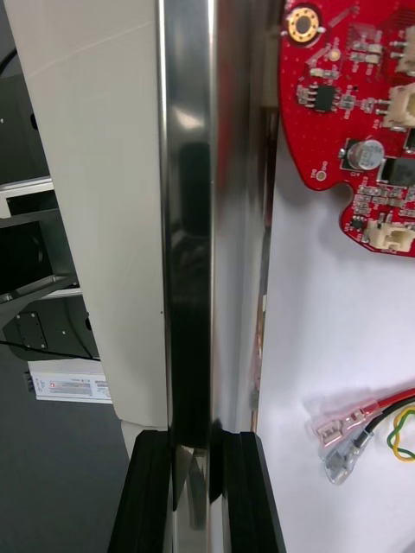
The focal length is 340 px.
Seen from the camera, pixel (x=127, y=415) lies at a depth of 13.2 cm.
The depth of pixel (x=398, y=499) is 11.7 cm.
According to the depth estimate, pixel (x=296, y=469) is 12.2 cm from the camera.
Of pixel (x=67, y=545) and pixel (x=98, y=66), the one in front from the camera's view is pixel (x=98, y=66).
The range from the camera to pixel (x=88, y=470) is 106.0 cm.
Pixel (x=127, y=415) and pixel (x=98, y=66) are 11.8 cm apart.
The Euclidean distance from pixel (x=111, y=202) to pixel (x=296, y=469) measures 11.3 cm.
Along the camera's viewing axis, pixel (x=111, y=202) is 10.6 cm out.
